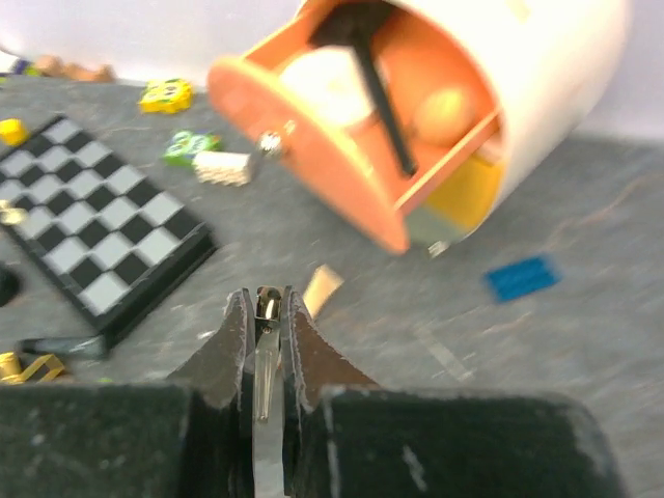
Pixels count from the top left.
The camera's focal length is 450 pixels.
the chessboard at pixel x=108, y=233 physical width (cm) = 16
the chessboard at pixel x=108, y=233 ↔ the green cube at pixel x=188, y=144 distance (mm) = 163
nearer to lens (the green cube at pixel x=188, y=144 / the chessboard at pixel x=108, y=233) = chessboard
